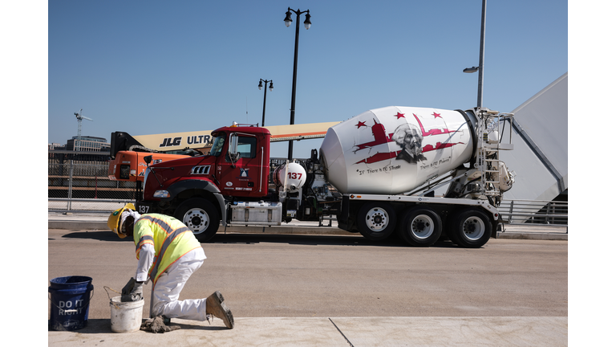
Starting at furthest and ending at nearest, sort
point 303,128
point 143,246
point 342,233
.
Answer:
point 303,128
point 342,233
point 143,246

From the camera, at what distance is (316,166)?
12.5 metres

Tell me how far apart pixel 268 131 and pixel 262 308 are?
6.97 m

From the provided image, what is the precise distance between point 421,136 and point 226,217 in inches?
225

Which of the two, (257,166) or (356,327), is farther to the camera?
(257,166)

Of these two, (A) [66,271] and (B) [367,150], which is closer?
(A) [66,271]

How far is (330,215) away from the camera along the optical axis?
40.5 feet

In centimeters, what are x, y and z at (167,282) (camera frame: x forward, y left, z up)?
(444, 145, -112)

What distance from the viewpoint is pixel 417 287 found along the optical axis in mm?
6914

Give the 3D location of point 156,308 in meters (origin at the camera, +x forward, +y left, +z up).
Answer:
(4.44, 1.57, -1.39)

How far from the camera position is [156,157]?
1477 cm

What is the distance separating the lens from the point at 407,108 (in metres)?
12.1

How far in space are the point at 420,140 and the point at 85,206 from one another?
47.3 feet

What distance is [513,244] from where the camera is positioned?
526 inches

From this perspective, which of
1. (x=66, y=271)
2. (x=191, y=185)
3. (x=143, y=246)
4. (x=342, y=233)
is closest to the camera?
(x=143, y=246)

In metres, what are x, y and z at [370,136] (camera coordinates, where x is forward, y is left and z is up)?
(11.68, -1.69, 0.99)

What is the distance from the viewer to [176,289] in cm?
448

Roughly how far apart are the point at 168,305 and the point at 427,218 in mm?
8894

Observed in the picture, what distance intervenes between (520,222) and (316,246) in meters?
11.5

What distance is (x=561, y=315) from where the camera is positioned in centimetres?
575

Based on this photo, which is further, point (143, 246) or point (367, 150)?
point (367, 150)

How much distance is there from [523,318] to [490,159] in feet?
26.5

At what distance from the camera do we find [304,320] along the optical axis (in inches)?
188
